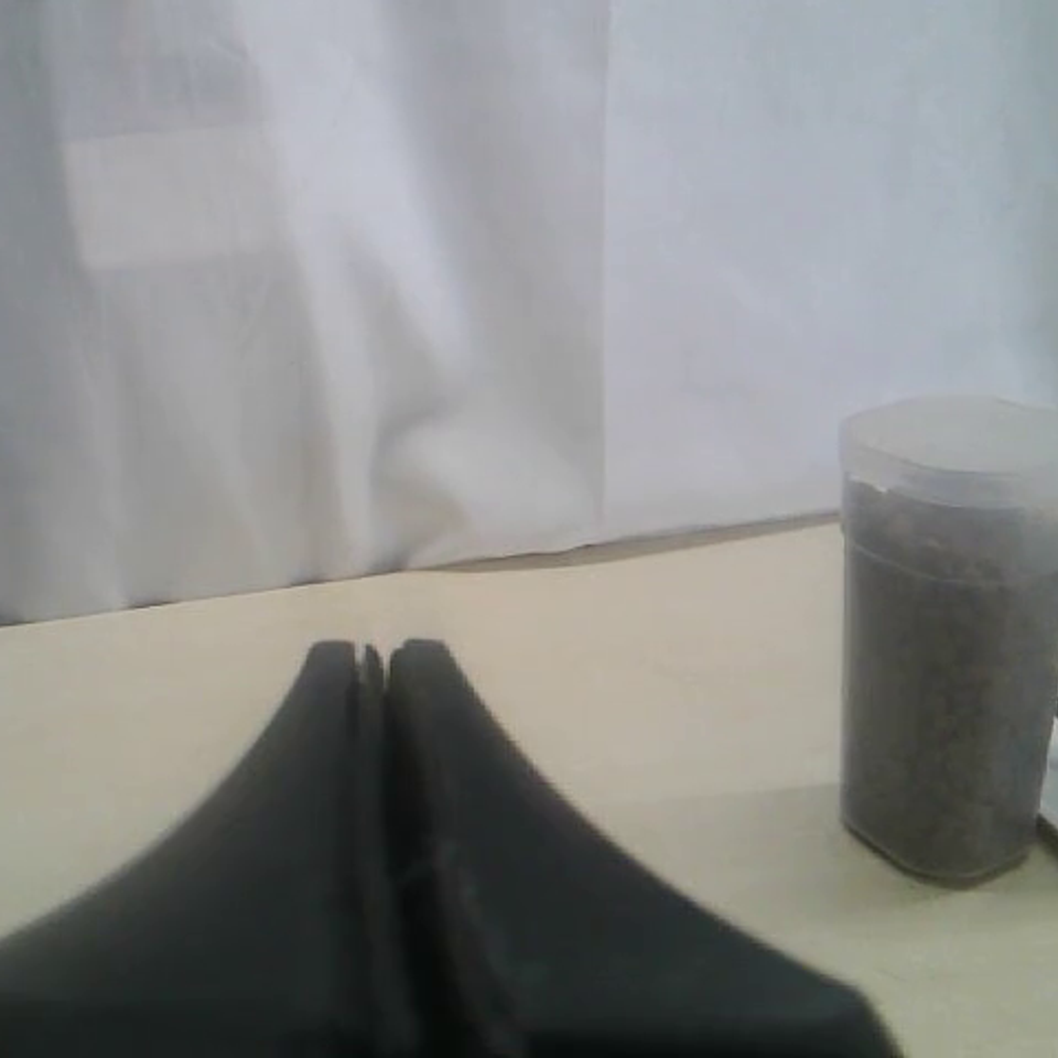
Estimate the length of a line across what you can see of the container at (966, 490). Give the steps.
Physical size ≈ 19.0 cm
Opposite edges: (969, 397), (969, 880)
Size in pixels = 880 − 397 = 483 px
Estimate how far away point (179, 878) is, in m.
0.068
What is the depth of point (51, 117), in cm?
62.0
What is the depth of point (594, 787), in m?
0.512
